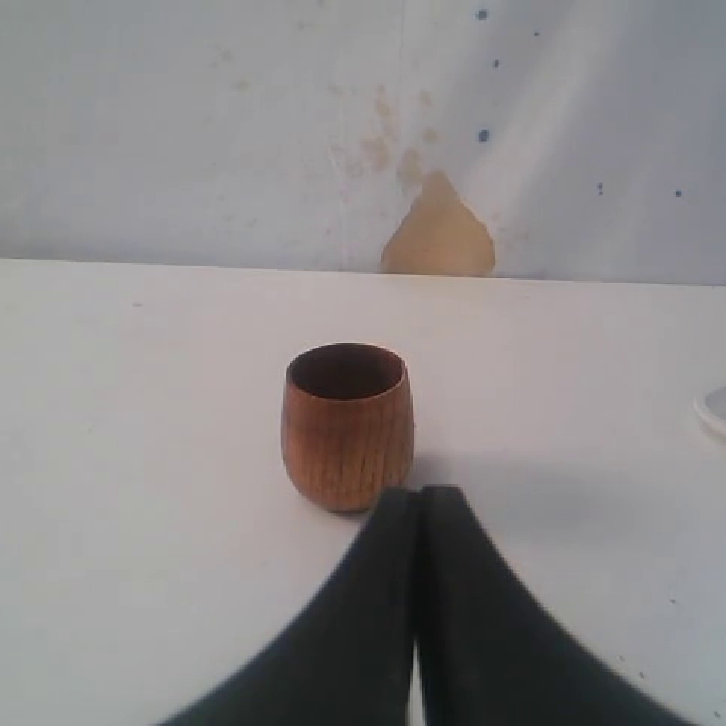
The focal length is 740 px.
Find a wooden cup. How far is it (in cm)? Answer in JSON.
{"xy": [330, 472], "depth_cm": 38.5}
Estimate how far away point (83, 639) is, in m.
0.330
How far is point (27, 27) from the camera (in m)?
0.633
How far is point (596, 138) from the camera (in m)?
0.661
